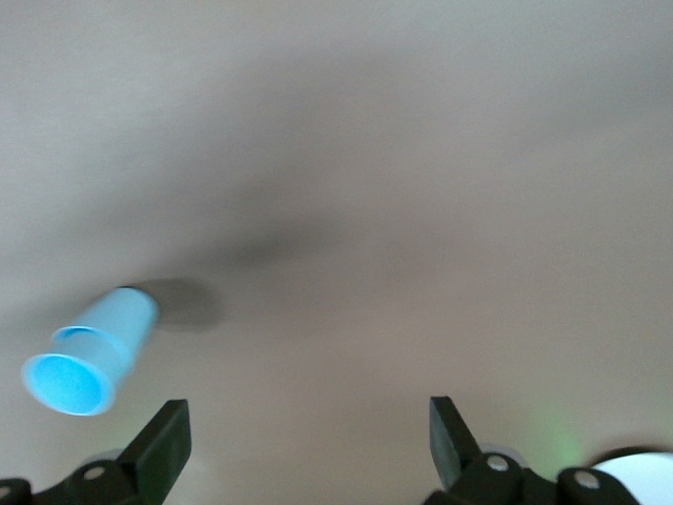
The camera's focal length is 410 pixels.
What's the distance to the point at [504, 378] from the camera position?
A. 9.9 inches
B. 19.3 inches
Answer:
B. 19.3 inches
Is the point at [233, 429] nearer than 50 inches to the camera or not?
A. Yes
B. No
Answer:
A. Yes
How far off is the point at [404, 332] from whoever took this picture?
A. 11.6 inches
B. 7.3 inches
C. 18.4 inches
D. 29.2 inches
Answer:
C. 18.4 inches
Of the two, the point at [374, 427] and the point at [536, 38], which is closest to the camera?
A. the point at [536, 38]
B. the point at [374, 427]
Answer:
A. the point at [536, 38]
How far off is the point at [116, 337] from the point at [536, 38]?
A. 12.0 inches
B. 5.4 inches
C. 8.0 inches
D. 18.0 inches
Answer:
D. 18.0 inches
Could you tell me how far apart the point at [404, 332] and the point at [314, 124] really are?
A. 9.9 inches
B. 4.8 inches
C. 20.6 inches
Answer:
A. 9.9 inches
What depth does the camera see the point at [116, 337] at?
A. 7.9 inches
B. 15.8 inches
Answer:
B. 15.8 inches
